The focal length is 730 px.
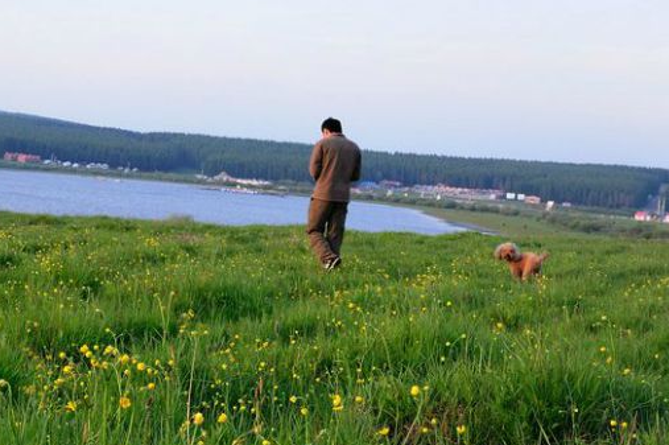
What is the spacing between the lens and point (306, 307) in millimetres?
7835

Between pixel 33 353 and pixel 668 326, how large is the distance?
20.3 feet

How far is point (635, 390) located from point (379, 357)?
5.53 ft

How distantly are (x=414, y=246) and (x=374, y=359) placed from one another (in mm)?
14257

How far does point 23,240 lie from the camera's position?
13.0 meters

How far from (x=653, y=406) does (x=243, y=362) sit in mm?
2673

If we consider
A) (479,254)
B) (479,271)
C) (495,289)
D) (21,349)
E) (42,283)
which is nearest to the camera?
(21,349)

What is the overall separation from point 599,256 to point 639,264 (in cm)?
287

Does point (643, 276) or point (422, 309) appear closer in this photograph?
point (422, 309)

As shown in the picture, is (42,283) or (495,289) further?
(495,289)

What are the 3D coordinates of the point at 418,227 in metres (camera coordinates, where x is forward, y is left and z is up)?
(62.83, -6.86, -0.48)

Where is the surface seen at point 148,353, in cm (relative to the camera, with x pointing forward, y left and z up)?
(519, 137, -96)

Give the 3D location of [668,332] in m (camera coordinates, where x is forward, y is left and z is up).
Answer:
(7.68, -3.23, -1.08)

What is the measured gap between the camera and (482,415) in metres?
4.43

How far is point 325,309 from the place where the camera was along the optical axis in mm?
7506

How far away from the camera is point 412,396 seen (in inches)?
177

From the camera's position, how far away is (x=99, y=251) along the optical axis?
11.9m

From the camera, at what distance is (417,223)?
73540mm

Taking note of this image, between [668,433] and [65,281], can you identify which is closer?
[668,433]

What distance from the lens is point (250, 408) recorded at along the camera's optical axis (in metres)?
4.29

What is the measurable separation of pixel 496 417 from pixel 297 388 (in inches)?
50.6

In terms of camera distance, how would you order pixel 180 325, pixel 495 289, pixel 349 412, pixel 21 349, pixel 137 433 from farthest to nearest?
1. pixel 495 289
2. pixel 180 325
3. pixel 21 349
4. pixel 349 412
5. pixel 137 433

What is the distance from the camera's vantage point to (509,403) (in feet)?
14.9
